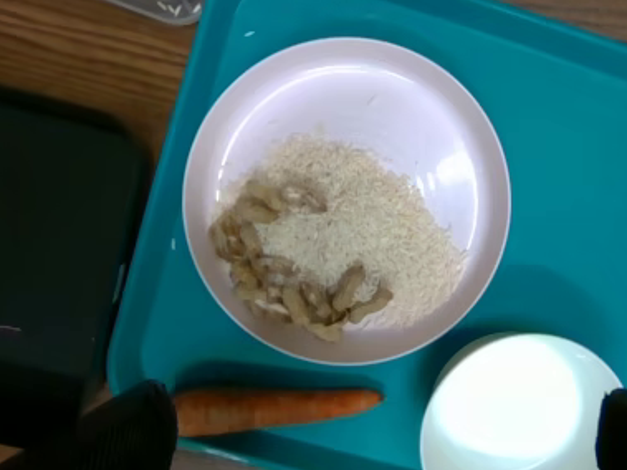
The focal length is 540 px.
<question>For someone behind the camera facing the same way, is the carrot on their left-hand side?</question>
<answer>yes</answer>
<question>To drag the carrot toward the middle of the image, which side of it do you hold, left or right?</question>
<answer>right</answer>
